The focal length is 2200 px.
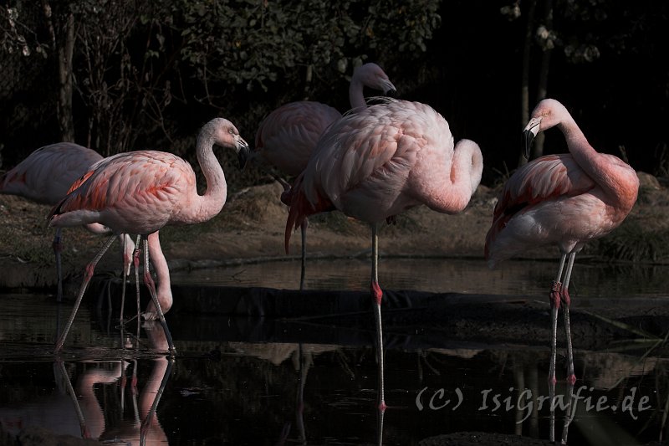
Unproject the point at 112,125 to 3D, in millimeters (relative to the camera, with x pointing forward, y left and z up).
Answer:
(23516, 2376, 1038)

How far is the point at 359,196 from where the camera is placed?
11.0 m

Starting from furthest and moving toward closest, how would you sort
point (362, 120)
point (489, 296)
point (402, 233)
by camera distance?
1. point (402, 233)
2. point (489, 296)
3. point (362, 120)

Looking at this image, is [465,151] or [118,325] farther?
[118,325]

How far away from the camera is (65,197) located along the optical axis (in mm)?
12531

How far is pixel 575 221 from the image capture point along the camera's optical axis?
1108 centimetres

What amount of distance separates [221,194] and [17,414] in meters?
4.62

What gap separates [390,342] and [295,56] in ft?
39.3

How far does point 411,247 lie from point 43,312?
24.8ft

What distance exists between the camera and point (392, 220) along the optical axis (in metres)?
13.3

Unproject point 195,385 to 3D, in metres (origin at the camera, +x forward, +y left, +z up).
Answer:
(9.69, 0.61, -0.72)

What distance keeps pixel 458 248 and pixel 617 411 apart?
12035mm

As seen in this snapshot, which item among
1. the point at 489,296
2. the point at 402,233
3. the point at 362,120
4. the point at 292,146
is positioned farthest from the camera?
the point at 402,233

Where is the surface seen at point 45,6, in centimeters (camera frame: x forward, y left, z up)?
(2283, 300, 225)

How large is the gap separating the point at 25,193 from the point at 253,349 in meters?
5.44

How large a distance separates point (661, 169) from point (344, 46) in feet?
12.8

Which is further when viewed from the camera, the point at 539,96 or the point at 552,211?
the point at 539,96

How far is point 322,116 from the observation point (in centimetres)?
1691

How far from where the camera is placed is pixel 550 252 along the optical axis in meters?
20.5

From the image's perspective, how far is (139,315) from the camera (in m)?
13.5

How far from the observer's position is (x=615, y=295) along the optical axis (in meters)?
14.9

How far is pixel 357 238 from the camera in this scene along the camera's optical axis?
21.3 meters
